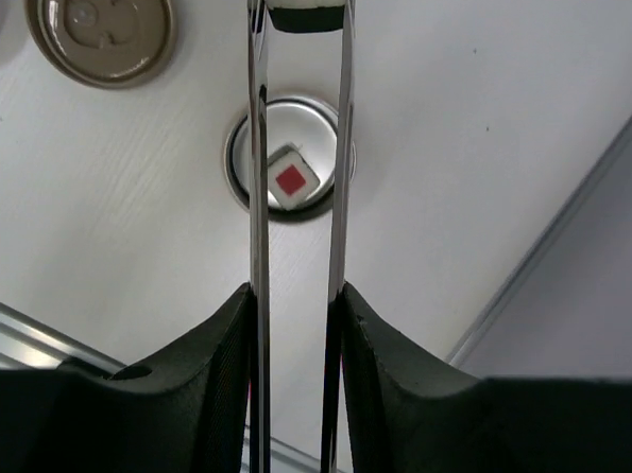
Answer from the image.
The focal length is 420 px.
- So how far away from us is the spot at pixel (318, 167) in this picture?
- Roughly 39.1 cm
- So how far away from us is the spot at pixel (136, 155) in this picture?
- Roughly 37.2 cm
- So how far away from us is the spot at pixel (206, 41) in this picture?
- Roughly 35.8 cm
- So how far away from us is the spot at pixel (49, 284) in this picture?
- Roughly 38.9 cm
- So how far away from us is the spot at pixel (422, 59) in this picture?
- Roughly 38.8 cm
